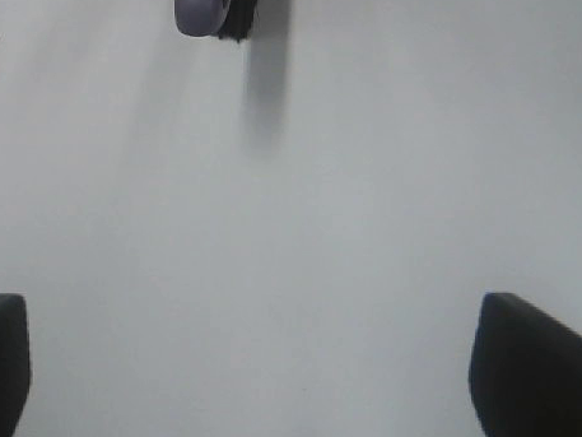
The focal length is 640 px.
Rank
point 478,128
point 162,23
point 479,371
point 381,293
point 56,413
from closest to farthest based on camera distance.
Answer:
point 479,371 → point 56,413 → point 381,293 → point 478,128 → point 162,23

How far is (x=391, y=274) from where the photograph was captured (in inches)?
15.30

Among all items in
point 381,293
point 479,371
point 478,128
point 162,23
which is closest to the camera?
point 479,371

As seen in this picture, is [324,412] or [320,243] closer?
[324,412]

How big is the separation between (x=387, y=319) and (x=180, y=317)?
118 millimetres

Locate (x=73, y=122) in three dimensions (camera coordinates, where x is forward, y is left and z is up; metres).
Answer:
(0.438, 0.153, 0.067)

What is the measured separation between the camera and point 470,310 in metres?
0.379

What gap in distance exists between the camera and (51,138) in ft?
1.406

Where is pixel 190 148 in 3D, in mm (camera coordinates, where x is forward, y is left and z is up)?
(432, 69, 48)

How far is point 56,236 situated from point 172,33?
0.202 metres

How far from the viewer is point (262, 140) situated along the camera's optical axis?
0.441 m

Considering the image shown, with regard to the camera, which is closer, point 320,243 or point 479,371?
point 479,371

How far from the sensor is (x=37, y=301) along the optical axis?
14.23 inches

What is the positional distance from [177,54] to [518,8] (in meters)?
0.291

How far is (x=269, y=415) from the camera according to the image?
336 millimetres

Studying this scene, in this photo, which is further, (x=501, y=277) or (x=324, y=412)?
(x=501, y=277)

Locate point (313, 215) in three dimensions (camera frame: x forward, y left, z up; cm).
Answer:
(40.8, -1.5, 0.2)

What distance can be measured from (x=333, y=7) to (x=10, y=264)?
0.328 meters

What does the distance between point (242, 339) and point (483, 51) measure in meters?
0.307

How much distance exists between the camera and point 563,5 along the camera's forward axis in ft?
1.801

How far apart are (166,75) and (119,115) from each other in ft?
0.170

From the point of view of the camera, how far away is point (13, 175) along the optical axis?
1.343 ft

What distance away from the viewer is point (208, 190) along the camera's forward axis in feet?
1.356
